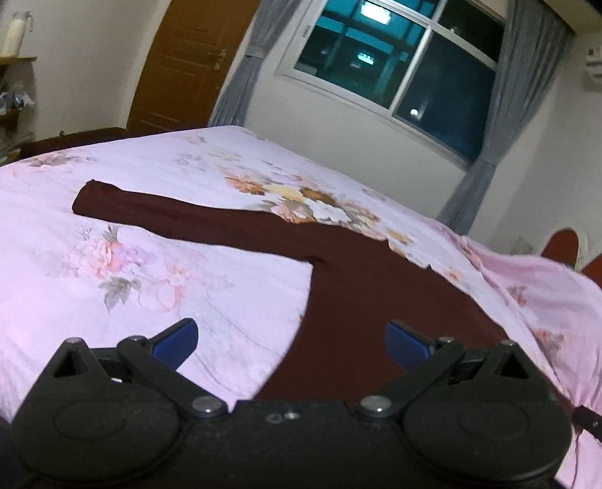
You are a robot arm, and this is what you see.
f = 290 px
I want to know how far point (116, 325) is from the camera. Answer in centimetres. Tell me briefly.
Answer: Depth: 21.6 centimetres.
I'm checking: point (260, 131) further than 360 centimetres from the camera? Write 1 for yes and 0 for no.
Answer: 0
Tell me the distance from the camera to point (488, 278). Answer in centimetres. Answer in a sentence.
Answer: I'd say 88.0 centimetres.
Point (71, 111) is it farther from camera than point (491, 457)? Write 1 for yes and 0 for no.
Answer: 1
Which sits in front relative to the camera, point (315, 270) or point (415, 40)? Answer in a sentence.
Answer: The closer one is point (315, 270).
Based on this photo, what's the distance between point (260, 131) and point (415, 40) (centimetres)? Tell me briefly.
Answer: About 139.8 centimetres.
